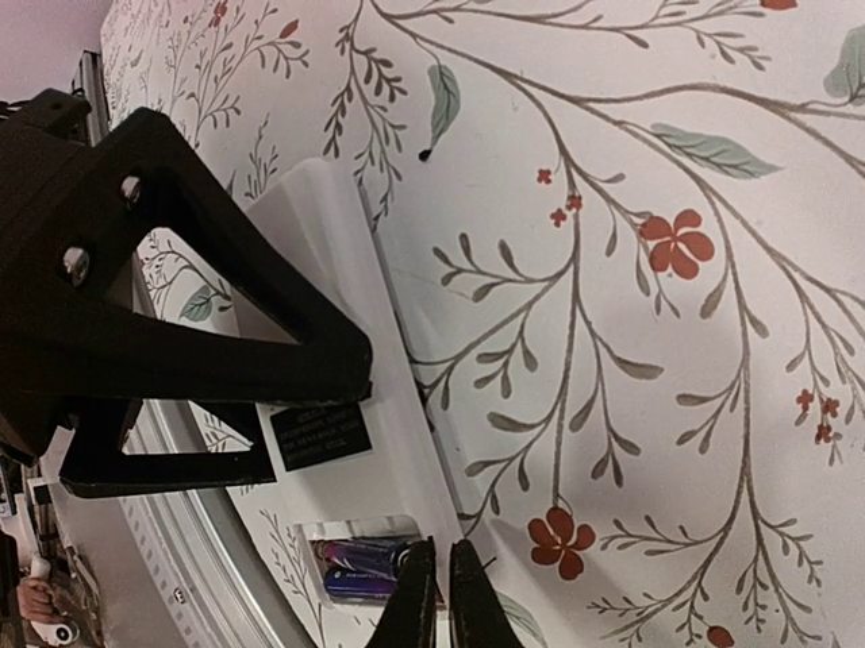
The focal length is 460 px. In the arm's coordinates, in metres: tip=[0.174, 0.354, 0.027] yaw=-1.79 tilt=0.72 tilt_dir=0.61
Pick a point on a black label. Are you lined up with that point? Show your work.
Black label: pixel (319, 435)
Spot straight below the gripper: (482, 525)
Error right in the picture ≈ -0.038 m
Error up in the picture ≈ 0.024 m
Picture right, in the arm's axes = (cos(yaw), sin(yaw)) = (cos(-1.79), sin(-1.79)) = (-0.217, -0.976)
Picture up, in the arm's axes = (-sin(yaw), cos(yaw)) = (0.976, -0.217)
Move = error right × picture right + error up × picture up = -0.038 × (-0.217, -0.976) + 0.024 × (0.976, -0.217) = (0.032, 0.032) m
Goal = tip + move = (0.174, 0.354) + (0.032, 0.032) = (0.206, 0.386) m
Distance to move = √(0.032² + 0.032²) = 0.045 m
Lined up (within 0.02 m)? 0.045 ≥ 0.02, so no
